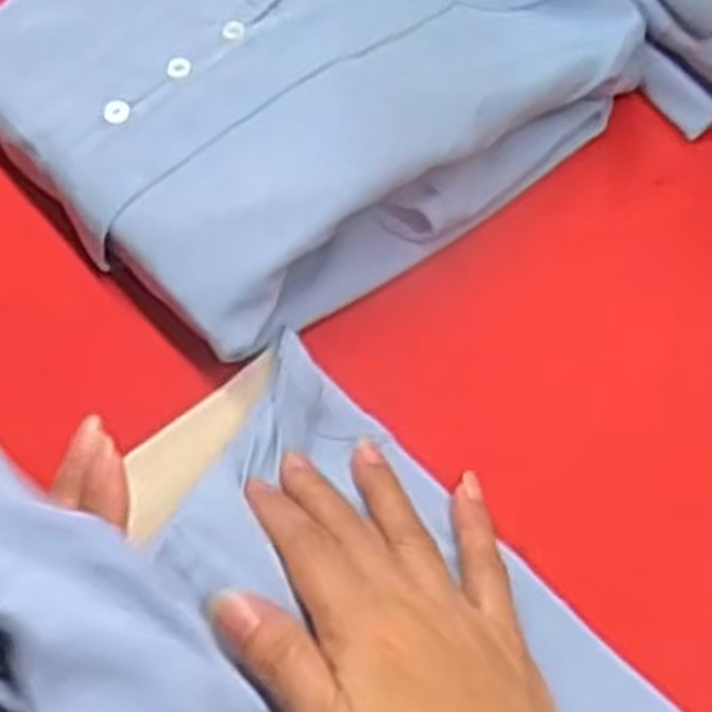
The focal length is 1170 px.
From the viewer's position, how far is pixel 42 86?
1.657 ft

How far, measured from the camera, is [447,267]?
536mm

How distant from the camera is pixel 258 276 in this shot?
0.461 metres

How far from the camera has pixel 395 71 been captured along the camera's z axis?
0.506m

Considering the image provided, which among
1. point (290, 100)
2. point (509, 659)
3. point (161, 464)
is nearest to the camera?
point (509, 659)

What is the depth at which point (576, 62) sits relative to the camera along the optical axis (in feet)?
1.704

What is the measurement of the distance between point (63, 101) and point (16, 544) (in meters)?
0.235

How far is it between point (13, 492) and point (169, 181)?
6.87 inches

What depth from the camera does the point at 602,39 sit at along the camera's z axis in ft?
1.733

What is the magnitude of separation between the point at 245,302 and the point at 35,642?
0.176 meters

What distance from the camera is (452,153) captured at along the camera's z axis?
19.26 inches

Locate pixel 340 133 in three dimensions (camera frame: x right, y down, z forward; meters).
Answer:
(-0.006, -0.093, 0.487)

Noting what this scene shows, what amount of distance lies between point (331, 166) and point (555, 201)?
4.72 inches

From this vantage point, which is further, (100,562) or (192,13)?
(192,13)

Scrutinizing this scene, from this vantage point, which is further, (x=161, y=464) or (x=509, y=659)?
(x=161, y=464)

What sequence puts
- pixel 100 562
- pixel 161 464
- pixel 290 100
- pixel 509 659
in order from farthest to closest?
pixel 290 100, pixel 161 464, pixel 509 659, pixel 100 562

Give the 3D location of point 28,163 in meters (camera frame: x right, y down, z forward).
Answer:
(-0.142, -0.084, 0.499)

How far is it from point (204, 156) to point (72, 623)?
0.734 ft

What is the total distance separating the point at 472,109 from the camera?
1.619 feet

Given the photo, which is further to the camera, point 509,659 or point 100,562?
point 509,659

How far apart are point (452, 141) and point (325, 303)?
0.086 meters

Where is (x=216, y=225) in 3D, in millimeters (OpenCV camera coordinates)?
(-56, -52, 468)

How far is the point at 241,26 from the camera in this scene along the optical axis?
0.521 m
